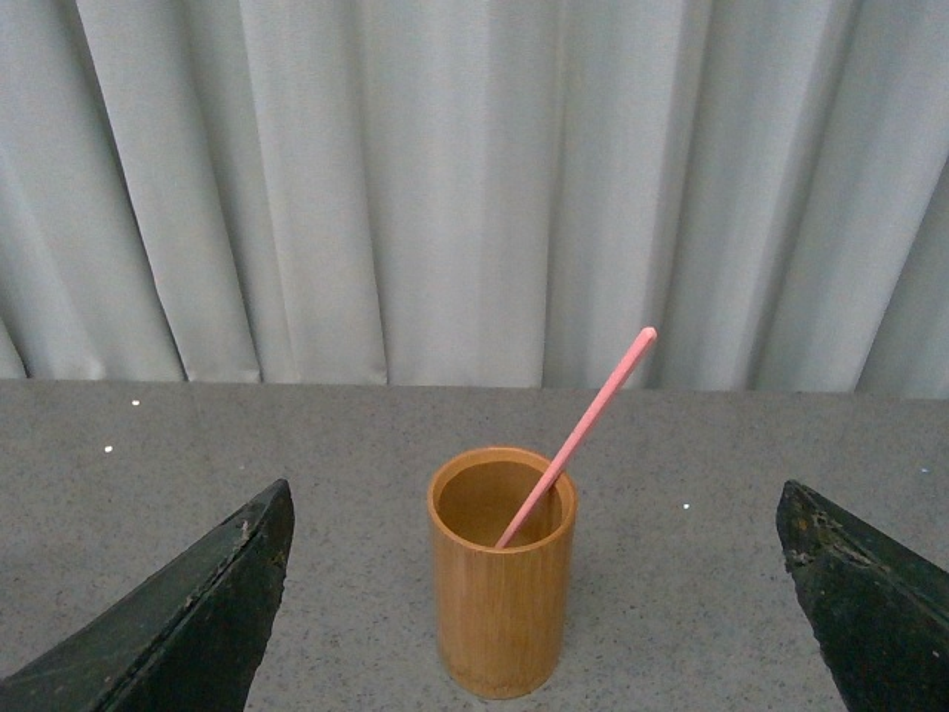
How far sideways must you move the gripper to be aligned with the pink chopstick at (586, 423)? right 5.0 cm
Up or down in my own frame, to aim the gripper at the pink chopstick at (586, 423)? down
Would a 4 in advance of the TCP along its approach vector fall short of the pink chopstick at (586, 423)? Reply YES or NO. YES
